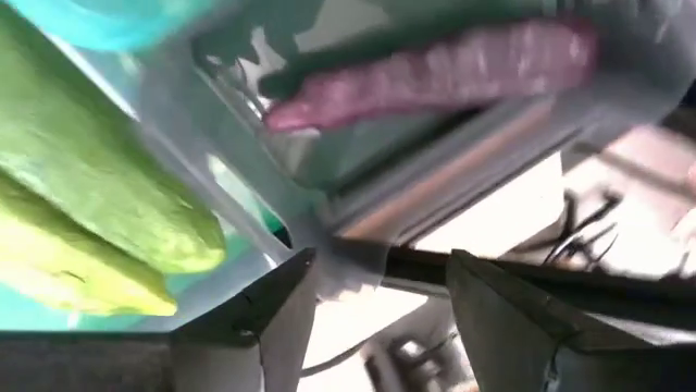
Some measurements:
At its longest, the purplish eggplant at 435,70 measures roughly 6.2 inches.
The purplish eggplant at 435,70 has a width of 1.1 inches.
